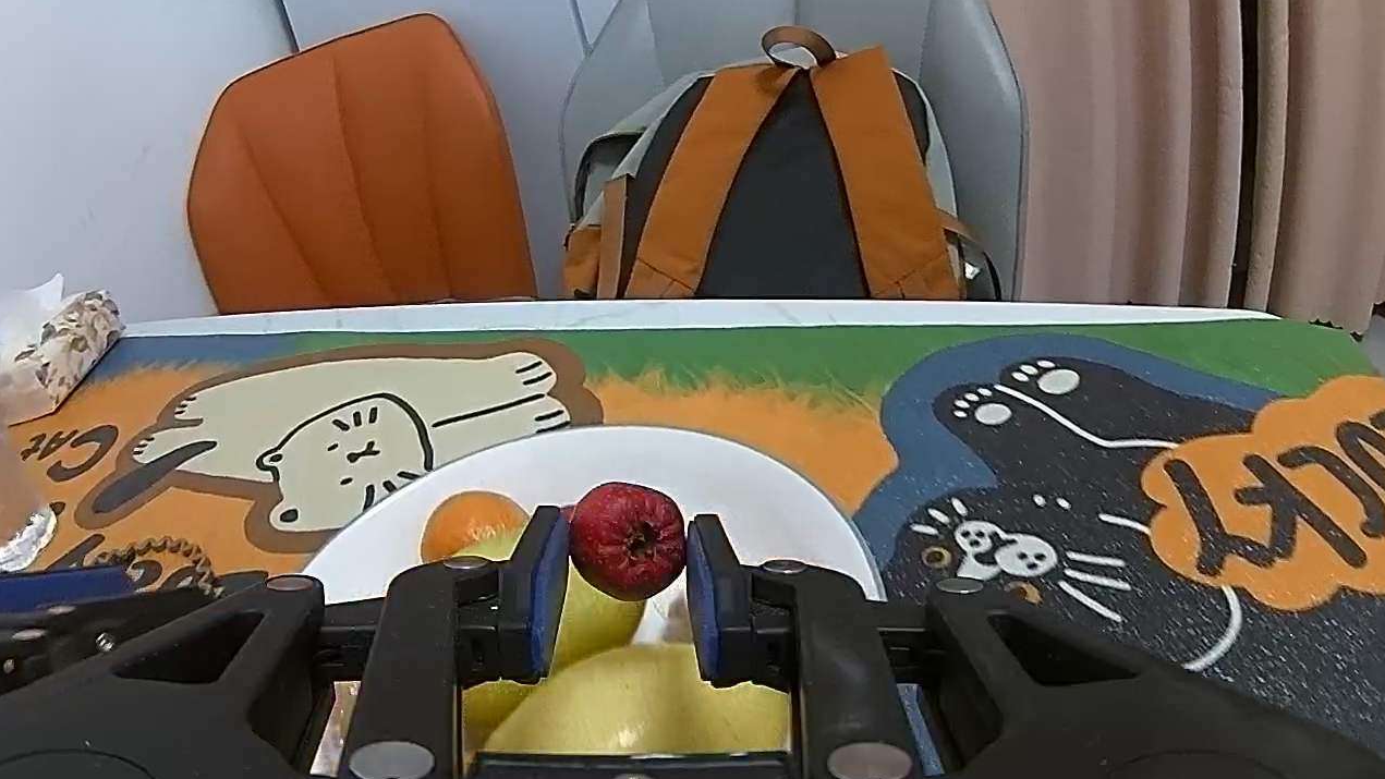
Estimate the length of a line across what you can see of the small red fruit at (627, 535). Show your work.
Actual size ≈ 2.1 cm
Edge pixels: (627, 484), (627, 601)
Apparent size = 601 - 484 = 117 px
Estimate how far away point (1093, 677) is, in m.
0.07
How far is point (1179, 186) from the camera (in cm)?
120.9
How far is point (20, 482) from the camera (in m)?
0.38
